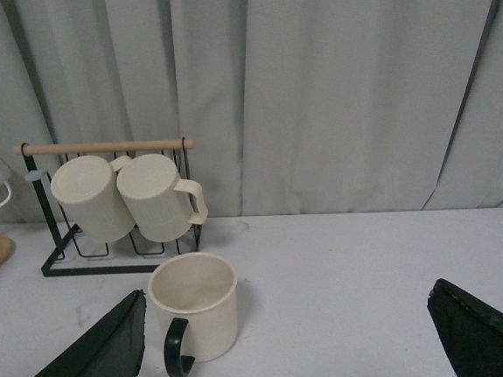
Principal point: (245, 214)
What is the position of the cup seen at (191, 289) expressed in the camera frame? Axes: x right, y down, z forward. Answer in centimeters.

-6.7, 9.2, 42.8

